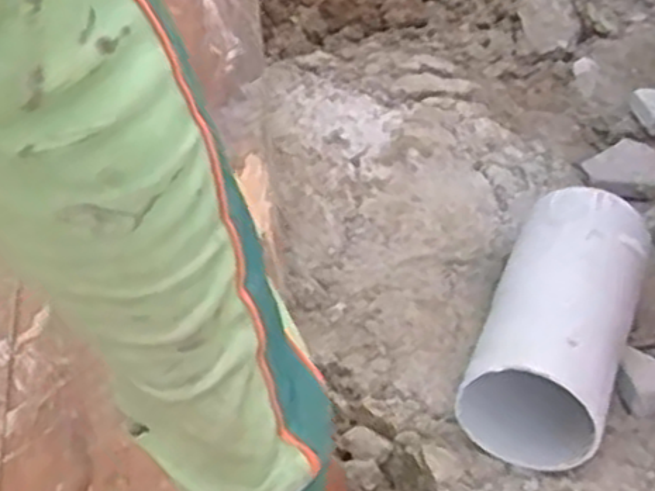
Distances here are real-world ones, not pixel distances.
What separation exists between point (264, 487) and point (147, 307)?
115mm

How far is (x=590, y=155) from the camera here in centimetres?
85.0

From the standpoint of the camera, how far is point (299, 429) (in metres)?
0.435

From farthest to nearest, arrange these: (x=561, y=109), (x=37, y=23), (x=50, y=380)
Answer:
(x=561, y=109) > (x=50, y=380) > (x=37, y=23)

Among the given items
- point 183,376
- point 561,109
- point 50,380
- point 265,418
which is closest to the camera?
point 183,376

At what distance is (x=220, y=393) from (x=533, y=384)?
9.77 inches

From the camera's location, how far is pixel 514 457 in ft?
2.026

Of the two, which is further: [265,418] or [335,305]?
[335,305]

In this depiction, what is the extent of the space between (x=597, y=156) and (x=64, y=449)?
1.598 ft

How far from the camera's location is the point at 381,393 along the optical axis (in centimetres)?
67.1

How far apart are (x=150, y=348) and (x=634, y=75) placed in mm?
696

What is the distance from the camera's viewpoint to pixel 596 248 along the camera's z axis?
0.646 meters

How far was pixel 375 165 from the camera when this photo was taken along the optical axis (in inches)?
30.87

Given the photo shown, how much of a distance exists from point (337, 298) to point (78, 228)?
16.57 inches

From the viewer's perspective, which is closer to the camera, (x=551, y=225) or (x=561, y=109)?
(x=551, y=225)

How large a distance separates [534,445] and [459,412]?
5.2cm

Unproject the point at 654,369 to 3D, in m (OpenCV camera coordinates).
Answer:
(0.230, 0.087, 0.681)

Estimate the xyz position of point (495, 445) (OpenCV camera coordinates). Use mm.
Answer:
(107, 128, 622)

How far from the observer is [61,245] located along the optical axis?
0.330 metres

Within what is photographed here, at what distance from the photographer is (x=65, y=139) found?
0.294 meters

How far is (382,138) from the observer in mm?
802

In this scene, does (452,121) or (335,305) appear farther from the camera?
(452,121)

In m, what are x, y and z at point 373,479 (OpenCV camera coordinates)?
(0.029, 0.146, 0.610)
